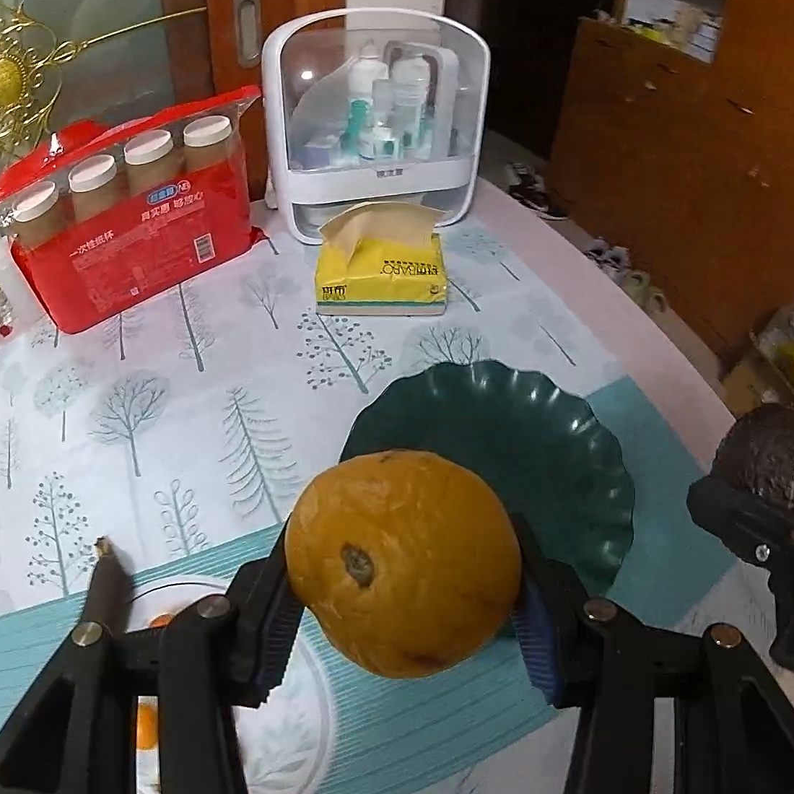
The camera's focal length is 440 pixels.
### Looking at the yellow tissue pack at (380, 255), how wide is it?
~5.1 in.

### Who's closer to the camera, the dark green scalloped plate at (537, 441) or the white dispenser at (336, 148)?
The dark green scalloped plate.

